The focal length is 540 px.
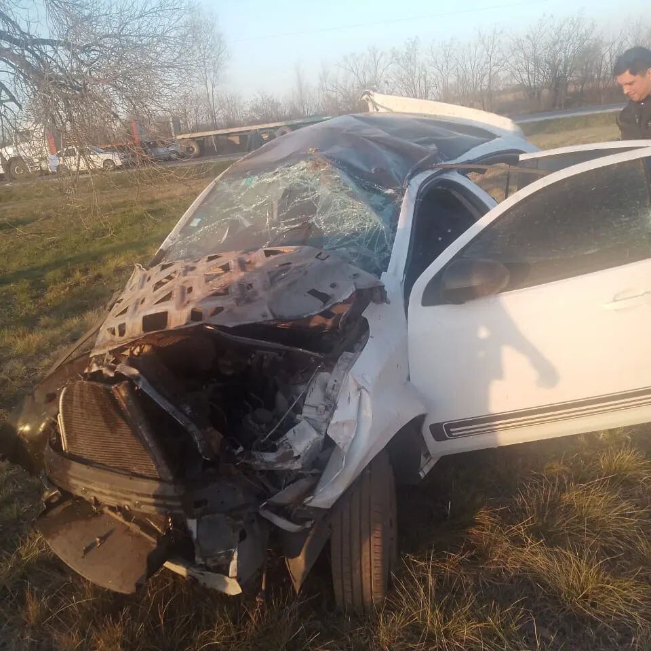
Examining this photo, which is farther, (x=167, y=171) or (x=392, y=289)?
(x=167, y=171)

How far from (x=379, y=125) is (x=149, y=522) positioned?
3233mm

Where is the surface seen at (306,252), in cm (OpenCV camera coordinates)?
(-8, -32, 236)

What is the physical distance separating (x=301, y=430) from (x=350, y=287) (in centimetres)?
61

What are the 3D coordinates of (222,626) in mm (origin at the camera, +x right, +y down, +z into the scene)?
(-384, 1126, 2010)

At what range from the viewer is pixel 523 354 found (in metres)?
2.28

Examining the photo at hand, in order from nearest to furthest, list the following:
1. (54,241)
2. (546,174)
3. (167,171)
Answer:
(546,174)
(167,171)
(54,241)

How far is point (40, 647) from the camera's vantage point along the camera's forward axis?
82.0 inches

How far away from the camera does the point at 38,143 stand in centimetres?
626

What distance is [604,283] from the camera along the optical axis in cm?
225

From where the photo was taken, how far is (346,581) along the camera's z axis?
6.73 feet

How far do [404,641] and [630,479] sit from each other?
142 cm

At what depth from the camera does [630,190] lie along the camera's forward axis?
2.46 metres

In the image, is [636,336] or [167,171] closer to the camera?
[636,336]

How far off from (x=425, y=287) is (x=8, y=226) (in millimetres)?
8955

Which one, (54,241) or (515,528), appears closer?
(515,528)

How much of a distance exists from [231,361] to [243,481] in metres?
0.57

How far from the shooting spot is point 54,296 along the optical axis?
666 centimetres

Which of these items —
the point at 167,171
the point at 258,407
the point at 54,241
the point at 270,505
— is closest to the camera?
the point at 270,505

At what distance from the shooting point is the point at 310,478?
1.86m

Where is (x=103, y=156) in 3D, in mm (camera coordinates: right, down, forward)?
(-2621, -1997, 6348)

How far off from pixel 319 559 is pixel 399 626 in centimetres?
52

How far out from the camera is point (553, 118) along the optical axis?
21.5 metres
